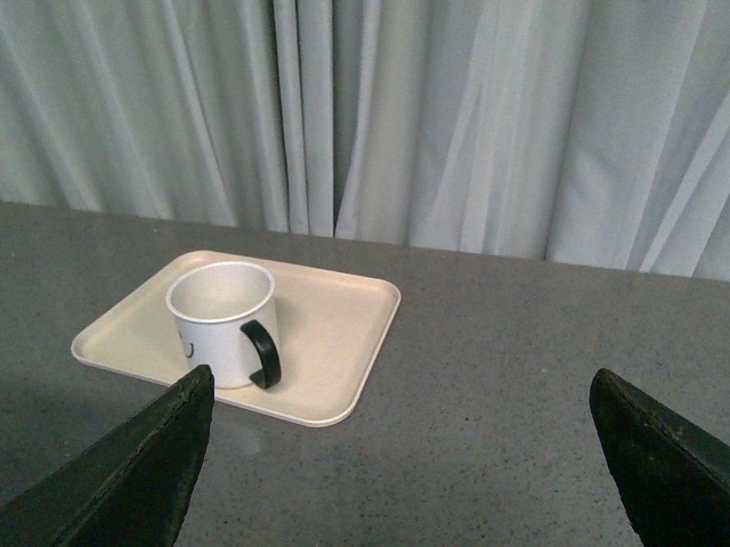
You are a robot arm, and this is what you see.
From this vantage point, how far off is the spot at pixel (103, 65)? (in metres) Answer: 0.602 m
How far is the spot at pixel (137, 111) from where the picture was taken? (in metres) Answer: 0.647 m
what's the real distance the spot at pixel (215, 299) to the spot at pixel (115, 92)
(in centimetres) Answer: 38.0 cm
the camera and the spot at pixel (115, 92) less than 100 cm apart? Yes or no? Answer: Yes
